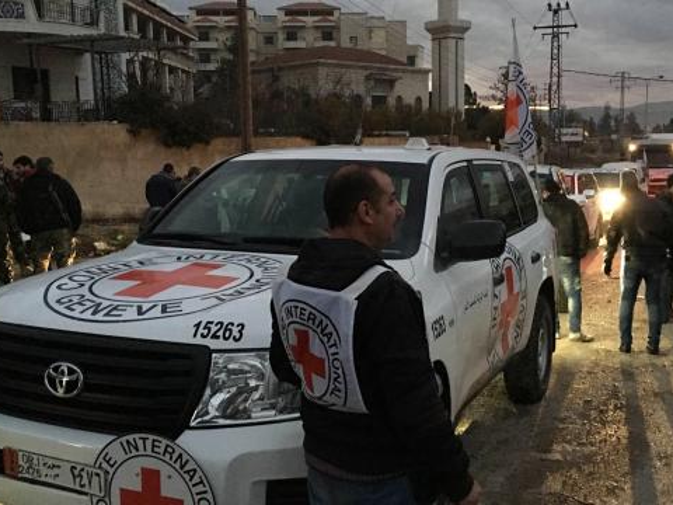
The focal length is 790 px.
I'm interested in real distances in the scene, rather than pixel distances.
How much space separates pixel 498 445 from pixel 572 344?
322 centimetres

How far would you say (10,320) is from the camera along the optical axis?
311 cm

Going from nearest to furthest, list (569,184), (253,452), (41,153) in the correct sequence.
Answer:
(253,452) < (569,184) < (41,153)

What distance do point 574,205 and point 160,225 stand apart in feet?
16.3

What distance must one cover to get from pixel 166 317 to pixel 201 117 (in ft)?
71.7

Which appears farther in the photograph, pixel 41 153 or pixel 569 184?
pixel 41 153

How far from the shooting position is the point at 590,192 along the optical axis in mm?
16003

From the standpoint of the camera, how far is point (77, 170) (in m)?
23.0

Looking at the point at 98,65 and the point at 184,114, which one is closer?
the point at 184,114

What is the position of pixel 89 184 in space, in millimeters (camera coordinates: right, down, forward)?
(-7123, -1962, 23141)

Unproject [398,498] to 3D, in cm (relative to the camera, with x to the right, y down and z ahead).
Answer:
(17, 68, 217)

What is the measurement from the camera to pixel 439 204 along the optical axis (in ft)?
13.5

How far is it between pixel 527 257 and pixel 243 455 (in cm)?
307

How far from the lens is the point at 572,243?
7989mm

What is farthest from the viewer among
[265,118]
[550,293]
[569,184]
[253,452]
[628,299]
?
[265,118]

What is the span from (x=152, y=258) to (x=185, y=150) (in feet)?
68.2

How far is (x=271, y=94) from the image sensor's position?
41.1 m

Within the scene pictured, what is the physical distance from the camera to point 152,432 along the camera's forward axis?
110 inches

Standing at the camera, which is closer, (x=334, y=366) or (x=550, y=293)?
(x=334, y=366)

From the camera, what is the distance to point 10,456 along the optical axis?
9.88ft

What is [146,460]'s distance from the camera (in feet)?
9.02

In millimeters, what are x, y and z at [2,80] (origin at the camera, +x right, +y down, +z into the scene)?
(-11441, -5889, 27664)

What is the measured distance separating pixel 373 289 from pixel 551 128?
6294cm
